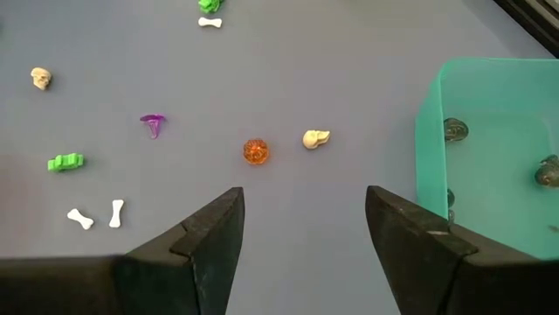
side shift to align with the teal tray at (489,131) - right 17.3 centimeters
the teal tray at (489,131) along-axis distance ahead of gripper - 14.2 centimeters
